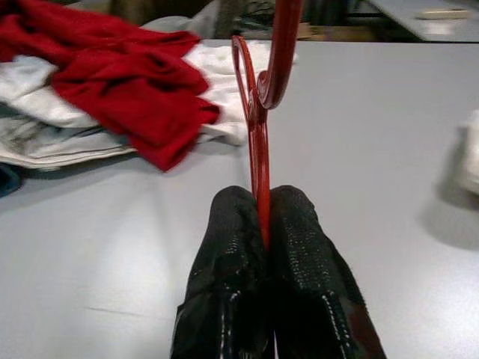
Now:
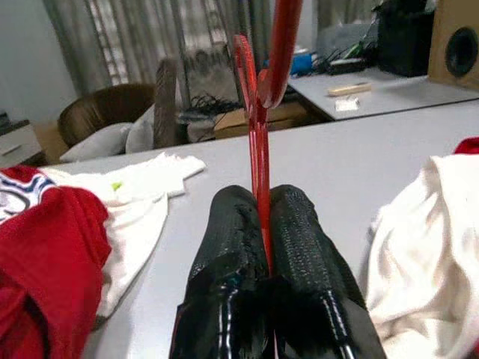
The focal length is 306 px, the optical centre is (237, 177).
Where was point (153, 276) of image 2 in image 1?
[272, 129]
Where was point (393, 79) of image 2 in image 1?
out of view
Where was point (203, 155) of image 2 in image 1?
hidden
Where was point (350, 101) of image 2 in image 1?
[441, 26]
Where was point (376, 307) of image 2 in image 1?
out of view
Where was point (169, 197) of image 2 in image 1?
hidden
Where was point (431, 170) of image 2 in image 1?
out of view
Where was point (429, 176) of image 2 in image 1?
out of view
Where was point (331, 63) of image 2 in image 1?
out of view
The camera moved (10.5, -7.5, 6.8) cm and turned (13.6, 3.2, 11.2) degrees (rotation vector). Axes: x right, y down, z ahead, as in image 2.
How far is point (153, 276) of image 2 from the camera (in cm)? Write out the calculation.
Same point in image 1: (272, 129)
Lens distortion: small
Without the rotation = (272, 129) rotated by (-13.6, -3.2, -11.2) degrees = (252, 198)
Parallax in x = 252 - 153 = 99 px
Pixels from centre = 252 - 237 = 15 px
Depth = (focal length * move right - pixels from centre * move ahead) / parallax = (306 * 10.5 - 15 * 6.8) / 99 = (3213 - 102) / 99 = 3111 / 99 = 31.4 cm
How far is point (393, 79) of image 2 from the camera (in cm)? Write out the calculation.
Same point in image 1: out of view, so can't triangulate
Estimated depth ~ 92.8 cm
